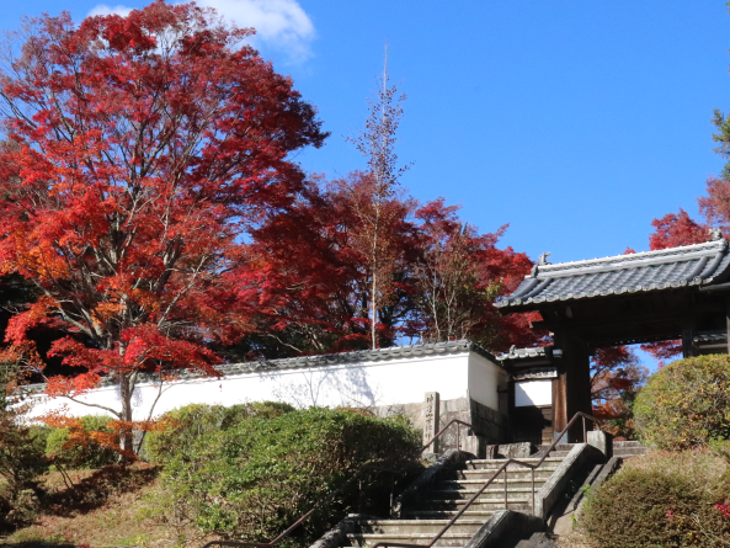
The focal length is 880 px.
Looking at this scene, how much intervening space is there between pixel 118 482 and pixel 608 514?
9.23m

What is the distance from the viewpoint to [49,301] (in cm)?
1750

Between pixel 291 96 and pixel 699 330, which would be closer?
pixel 699 330

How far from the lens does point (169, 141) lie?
62.6 ft

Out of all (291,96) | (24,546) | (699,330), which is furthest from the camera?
(291,96)

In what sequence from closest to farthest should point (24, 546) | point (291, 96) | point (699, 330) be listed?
point (24, 546) < point (699, 330) < point (291, 96)

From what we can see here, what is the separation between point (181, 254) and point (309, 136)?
419 centimetres

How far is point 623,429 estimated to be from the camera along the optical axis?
20.6 m

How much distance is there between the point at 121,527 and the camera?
544 inches

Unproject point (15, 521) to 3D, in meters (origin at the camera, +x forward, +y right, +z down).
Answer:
(14.38, -5.78, 4.09)

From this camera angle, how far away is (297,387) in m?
19.1

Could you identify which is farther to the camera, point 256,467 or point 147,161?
point 147,161

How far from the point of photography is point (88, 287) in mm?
18043

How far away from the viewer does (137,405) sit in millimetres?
20209

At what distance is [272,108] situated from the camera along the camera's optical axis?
1957cm

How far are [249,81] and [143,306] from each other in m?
5.39

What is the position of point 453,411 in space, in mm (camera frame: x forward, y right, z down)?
(17540, 1766, 2750)

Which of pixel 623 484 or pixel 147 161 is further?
pixel 147 161

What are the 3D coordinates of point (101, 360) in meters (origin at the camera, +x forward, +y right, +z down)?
(16.54, -5.00, 1.63)

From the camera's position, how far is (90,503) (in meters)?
15.1

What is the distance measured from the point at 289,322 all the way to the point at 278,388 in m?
3.77

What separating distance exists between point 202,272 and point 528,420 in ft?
25.2

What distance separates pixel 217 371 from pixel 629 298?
27.5 ft
